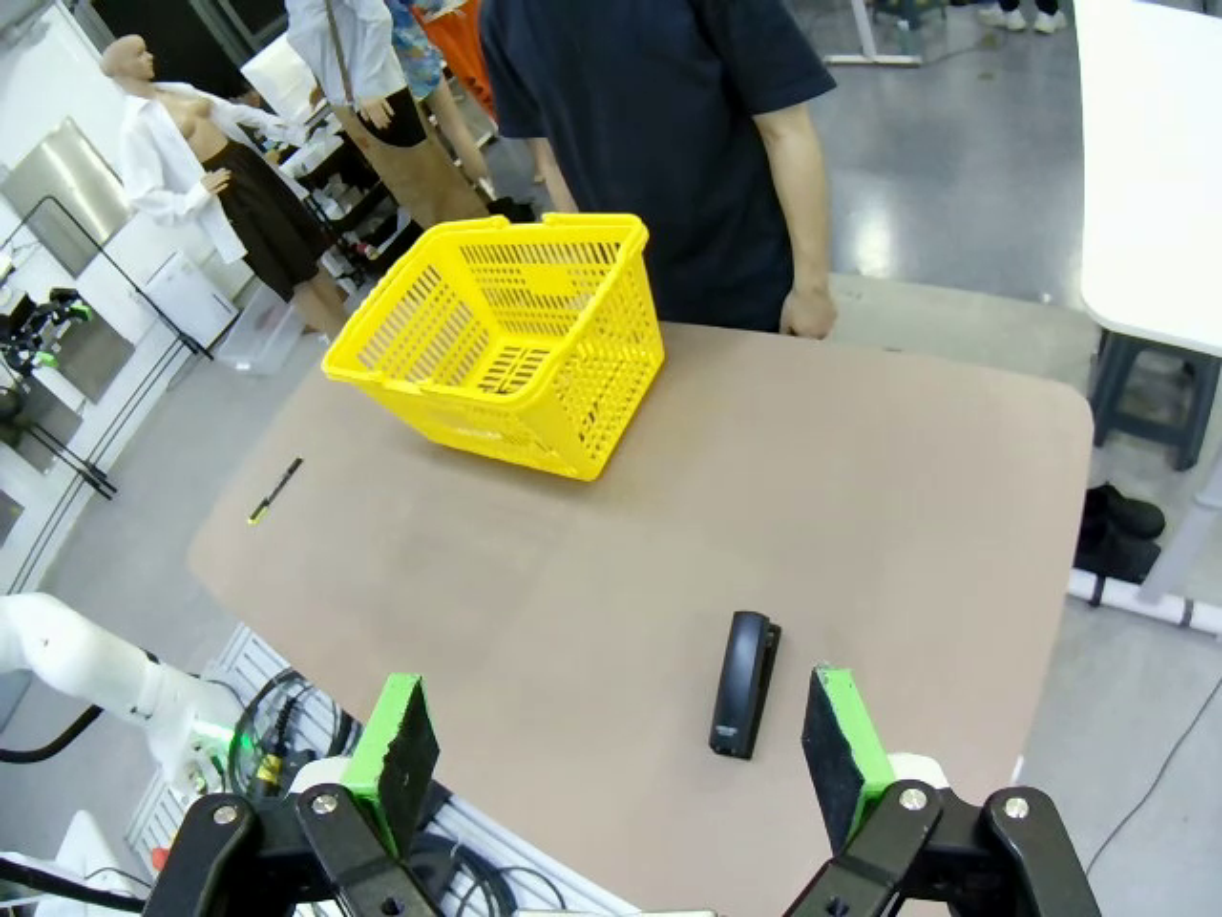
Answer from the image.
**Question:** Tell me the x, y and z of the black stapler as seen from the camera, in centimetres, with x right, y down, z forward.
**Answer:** (11.3, 13.1, 53.3)

